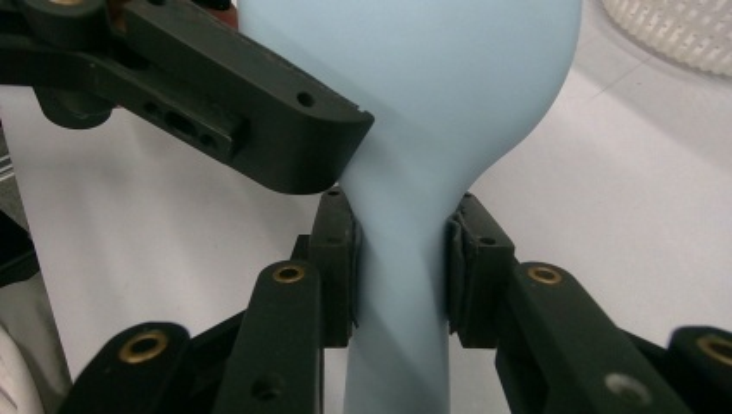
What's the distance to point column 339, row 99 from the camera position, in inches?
Maybe 2.5 inches.
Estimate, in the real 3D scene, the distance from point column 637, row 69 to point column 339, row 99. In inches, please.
~8.9 inches
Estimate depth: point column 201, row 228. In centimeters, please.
I'd say 17.2 centimeters.
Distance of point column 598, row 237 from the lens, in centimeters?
It's roughly 16.4 centimeters from the lens.
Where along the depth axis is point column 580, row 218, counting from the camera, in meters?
That's 0.168 meters.
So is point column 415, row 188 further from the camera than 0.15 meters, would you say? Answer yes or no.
no
